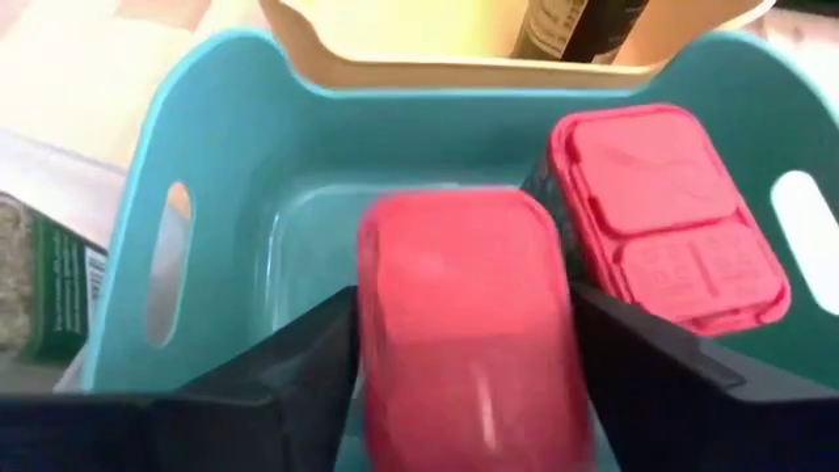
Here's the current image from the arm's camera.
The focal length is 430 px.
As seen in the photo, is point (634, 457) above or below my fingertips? below
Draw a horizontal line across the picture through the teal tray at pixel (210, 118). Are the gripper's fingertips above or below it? below
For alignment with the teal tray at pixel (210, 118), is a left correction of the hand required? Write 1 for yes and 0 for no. 1
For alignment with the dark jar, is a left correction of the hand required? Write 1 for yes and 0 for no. 0
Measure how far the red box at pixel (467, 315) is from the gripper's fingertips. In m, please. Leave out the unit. 0.023
